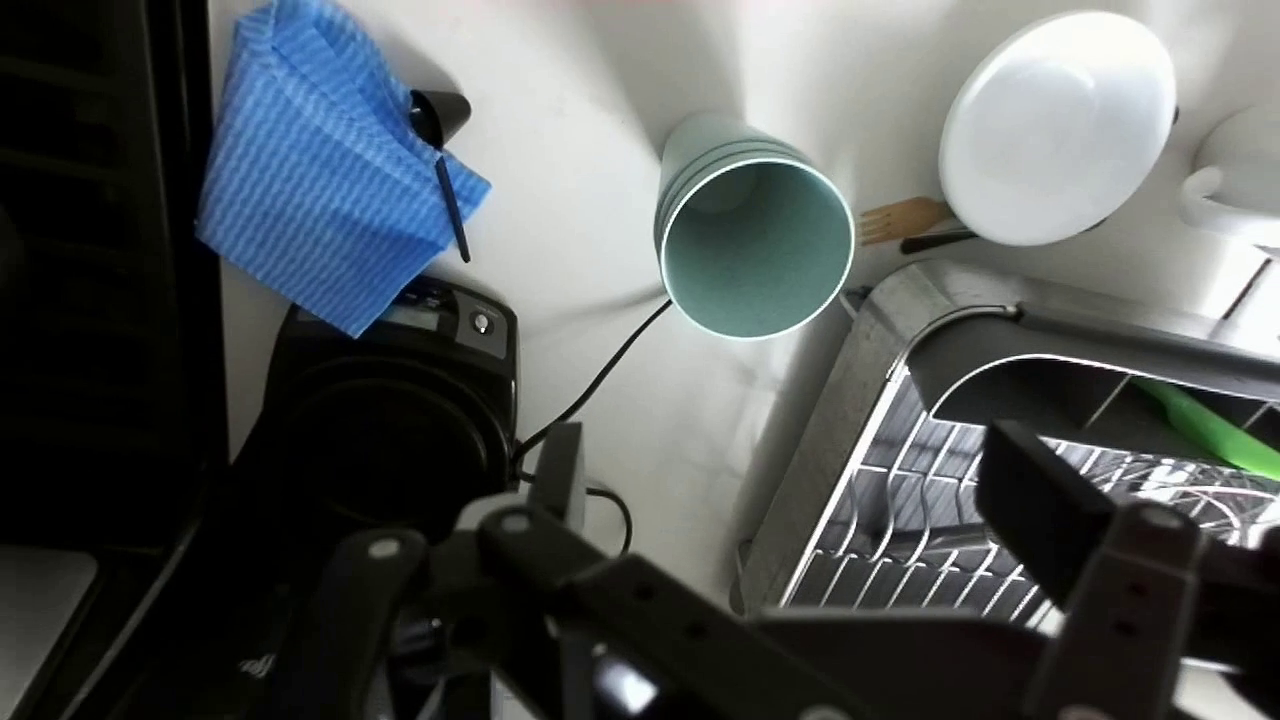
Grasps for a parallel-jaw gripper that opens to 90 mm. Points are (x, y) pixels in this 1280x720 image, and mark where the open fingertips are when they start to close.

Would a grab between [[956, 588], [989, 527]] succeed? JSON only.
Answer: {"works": true}

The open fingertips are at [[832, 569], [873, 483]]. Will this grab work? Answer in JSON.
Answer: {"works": false, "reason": "misses"}

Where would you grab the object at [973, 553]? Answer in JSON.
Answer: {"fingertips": [[946, 578], [986, 529]]}

